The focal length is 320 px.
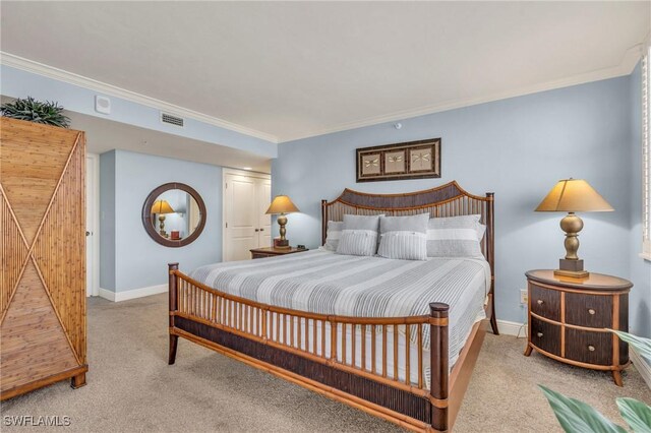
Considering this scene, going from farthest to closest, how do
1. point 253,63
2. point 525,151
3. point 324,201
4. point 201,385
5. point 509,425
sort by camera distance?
1. point 324,201
2. point 525,151
3. point 253,63
4. point 201,385
5. point 509,425

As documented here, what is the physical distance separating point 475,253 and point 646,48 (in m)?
1.92

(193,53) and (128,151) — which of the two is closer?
(193,53)

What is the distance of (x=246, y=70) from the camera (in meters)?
2.77

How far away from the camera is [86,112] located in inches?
116

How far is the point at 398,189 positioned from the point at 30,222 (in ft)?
11.1

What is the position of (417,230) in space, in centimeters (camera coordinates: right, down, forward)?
(90, 13, 314)

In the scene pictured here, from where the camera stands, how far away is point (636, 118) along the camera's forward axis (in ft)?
8.34

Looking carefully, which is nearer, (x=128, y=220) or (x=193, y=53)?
(x=193, y=53)

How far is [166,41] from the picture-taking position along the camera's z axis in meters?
2.31

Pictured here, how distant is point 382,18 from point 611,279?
8.32 ft

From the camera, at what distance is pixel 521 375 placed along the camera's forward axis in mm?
2326

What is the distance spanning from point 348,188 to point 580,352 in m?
2.88

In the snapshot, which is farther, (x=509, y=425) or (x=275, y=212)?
(x=275, y=212)

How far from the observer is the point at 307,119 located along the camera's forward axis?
4.09 m

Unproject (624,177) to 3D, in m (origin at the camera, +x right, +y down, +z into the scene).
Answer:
(2.52, -0.33, 2.70)

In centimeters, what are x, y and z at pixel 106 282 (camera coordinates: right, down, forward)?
(-315, 94, 460)

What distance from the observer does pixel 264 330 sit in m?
1.94

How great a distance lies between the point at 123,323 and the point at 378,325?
317 cm

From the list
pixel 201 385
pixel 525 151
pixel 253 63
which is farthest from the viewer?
pixel 525 151

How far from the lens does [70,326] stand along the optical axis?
2.20 meters

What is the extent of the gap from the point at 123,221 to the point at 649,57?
5.69 meters

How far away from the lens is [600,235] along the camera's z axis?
2791 millimetres
